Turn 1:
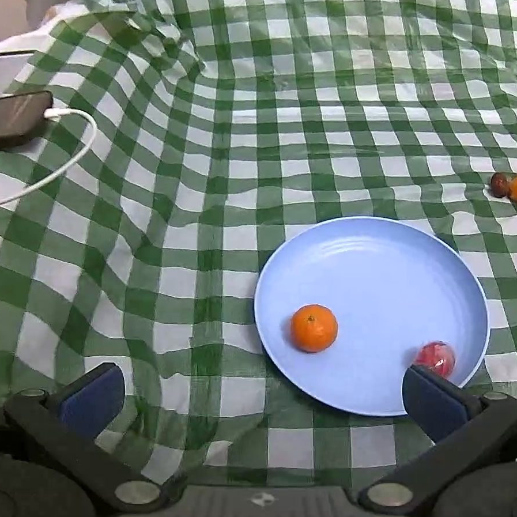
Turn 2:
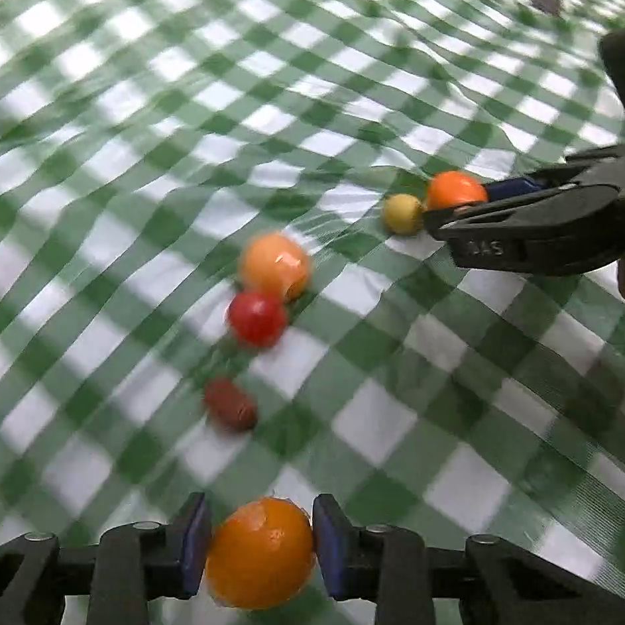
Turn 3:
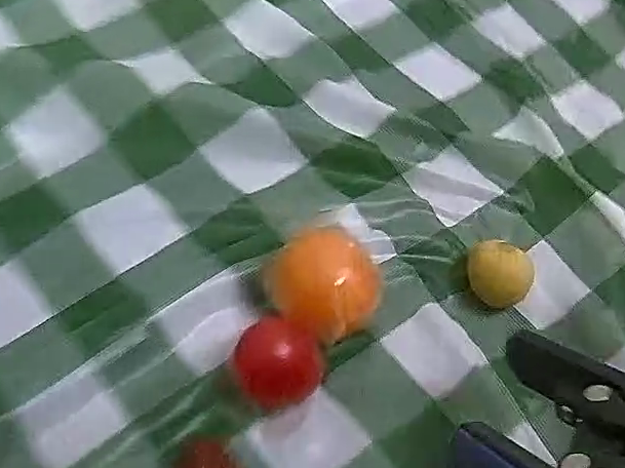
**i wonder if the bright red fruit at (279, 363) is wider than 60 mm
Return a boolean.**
false

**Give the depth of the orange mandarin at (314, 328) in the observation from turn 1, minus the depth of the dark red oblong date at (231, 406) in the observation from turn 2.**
86 mm

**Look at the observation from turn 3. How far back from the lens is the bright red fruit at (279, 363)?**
about 242 mm

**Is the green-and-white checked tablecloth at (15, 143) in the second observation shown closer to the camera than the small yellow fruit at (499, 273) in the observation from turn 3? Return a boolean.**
false

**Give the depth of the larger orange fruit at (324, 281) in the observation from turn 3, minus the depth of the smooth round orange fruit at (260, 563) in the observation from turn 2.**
122 mm

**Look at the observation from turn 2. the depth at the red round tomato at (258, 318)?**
about 253 mm

